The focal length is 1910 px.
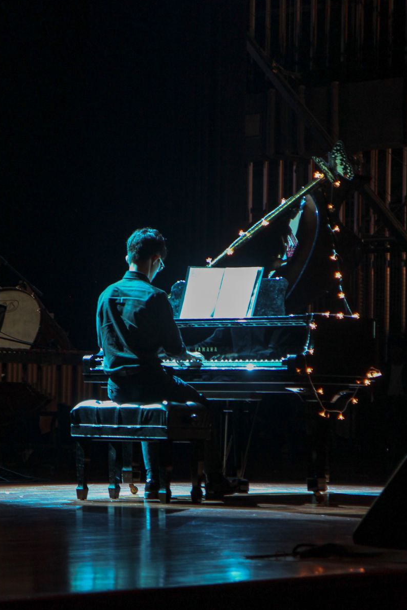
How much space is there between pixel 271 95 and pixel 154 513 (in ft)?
43.5

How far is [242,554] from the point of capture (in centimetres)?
561

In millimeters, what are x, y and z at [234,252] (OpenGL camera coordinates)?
(184, 309, -11296)

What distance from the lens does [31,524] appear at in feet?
24.3

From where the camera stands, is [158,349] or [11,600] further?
[158,349]

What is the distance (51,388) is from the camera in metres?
15.3

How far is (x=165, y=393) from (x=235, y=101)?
7.77 meters

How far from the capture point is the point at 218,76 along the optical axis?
16.6m

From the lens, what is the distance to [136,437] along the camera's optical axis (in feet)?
29.9

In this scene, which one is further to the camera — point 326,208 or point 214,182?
point 214,182

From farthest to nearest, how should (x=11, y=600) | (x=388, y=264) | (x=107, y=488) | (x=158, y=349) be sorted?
(x=388, y=264), (x=107, y=488), (x=158, y=349), (x=11, y=600)

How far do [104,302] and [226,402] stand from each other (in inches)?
63.2

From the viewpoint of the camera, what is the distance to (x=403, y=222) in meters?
21.2

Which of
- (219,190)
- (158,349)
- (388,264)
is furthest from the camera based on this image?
(388,264)

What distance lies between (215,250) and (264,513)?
7.52 metres

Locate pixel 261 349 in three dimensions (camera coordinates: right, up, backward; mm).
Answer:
(311, -236, -10243)

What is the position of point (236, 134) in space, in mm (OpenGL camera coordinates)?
(289, 1490, -16698)

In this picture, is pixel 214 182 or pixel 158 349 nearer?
pixel 158 349

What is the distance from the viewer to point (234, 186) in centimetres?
1642

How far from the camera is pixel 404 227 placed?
68.5ft

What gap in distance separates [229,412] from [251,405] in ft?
0.73

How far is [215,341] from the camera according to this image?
1068 cm

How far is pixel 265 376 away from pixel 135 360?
2.60 feet
